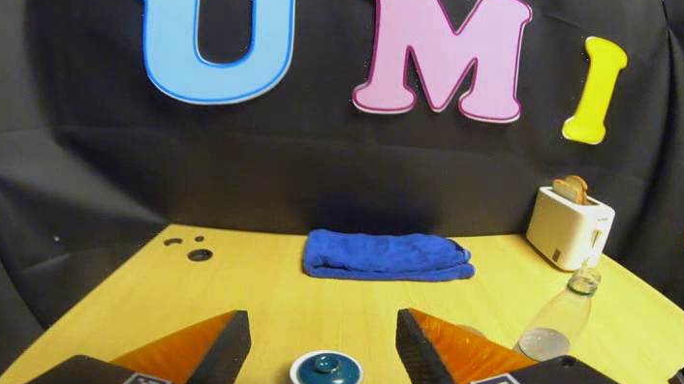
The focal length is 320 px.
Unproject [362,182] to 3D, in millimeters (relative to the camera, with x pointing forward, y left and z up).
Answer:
(653, -43, 22)

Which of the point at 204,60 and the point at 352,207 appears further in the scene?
the point at 352,207

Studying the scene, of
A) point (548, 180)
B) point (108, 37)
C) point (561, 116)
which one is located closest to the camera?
point (108, 37)

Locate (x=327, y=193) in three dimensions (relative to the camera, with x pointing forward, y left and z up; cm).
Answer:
(66.6, 3.0, -0.5)

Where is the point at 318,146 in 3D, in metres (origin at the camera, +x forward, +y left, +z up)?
(0.606, 0.046, 0.100)

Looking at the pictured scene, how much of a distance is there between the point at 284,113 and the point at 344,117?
114 millimetres

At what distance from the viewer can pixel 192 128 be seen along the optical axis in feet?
1.847

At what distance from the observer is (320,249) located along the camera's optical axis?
640mm

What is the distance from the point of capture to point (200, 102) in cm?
52.3

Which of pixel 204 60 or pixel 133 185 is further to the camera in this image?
pixel 133 185

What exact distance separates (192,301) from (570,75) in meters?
0.932

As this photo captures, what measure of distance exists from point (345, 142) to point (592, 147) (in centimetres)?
65.3

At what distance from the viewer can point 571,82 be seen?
1.748ft

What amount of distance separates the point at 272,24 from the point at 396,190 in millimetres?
449

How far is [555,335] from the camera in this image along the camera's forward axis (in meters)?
0.186

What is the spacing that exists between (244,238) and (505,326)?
608 mm

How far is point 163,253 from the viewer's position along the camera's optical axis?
2.009ft

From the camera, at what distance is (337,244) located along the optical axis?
2.257 ft

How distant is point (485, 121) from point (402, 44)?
0.801ft

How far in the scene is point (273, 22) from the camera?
1.533 ft

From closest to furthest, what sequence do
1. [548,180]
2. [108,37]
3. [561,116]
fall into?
[108,37], [561,116], [548,180]

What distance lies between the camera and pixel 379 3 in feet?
1.503

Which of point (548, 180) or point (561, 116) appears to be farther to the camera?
point (548, 180)
